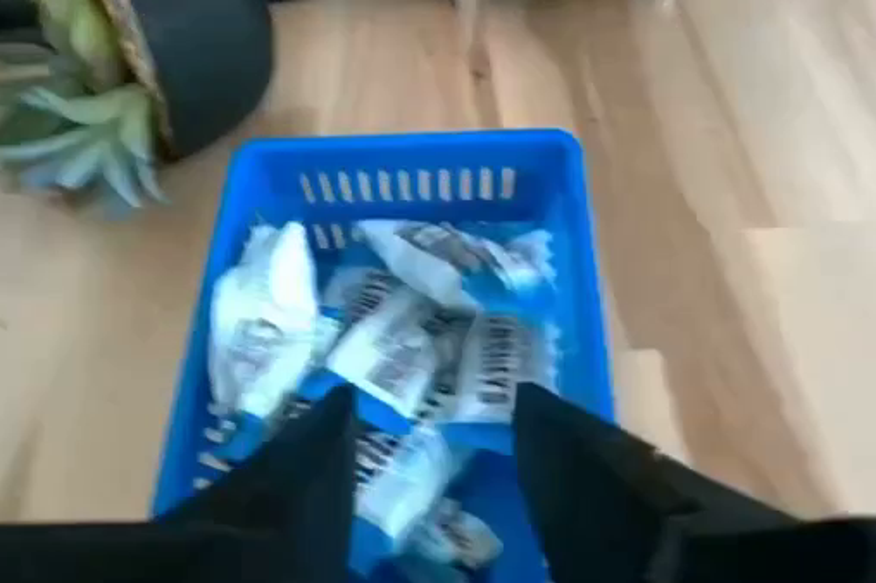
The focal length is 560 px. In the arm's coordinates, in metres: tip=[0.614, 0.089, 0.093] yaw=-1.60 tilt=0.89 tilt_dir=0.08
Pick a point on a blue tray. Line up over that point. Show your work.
Blue tray: pixel (552, 190)
Spot straight below the gripper: (455, 476)
Gap right in the image ≈ 0.037 m
Gap up in the image ≈ 0.085 m
Image right, in the arm's axes = (cos(yaw), sin(yaw)) = (cos(-1.60), sin(-1.60)) = (-0.029, -1.000)
Image up, in the arm's axes = (-sin(yaw), cos(yaw)) = (1.000, -0.029)
Move = gap right × image right + gap up × image up = 0.037 × (-0.029, -1.000) + 0.085 × (1.000, -0.029) = (0.084, -0.039) m
Target = tip + move = (0.614, 0.089) + (0.084, -0.039) = (0.698, 0.050) m
Length of the move = √(0.084² + (-0.039)²) = 0.093 m
Lined up to begin with (within 0.02 m)? 0.093 ≥ 0.02, so no
